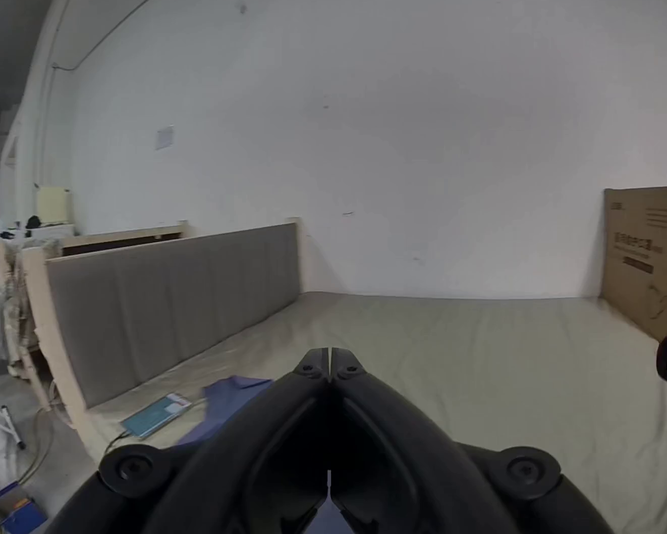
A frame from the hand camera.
Input: What distance separates the spot at pixel (491,291) from the camera? Answer in cm.
Output: Approximately 119.5 centimeters.
Input: Which would the camera see as farther away: the spot at pixel (234,49) or the spot at pixel (411,420)?
Output: I'd go with the spot at pixel (234,49).
Input: Between the spot at pixel (109,185) and the spot at pixel (417,388), what's the distance? Answer in cm.
Output: 296.1 centimeters
Input: From this vantage point, how far off is the spot at pixel (417,388)? Answer in cm.
Output: Depth: 63.1 centimeters.
Input: Find the difference in distance from the camera, the spot at pixel (109,185) versus the spot at pixel (330,200). Answer in cm.
Output: 74.4 centimeters, approximately.
Input: what's the real distance the spot at pixel (491,291) to the spot at pixel (411,420)
Answer in cm.
Output: Looks like 133.0 centimeters.
Input: Tell me the distance between the camera and the spot at pixel (511,51). Answer in cm.
Output: I'd estimate 89.6 centimeters.
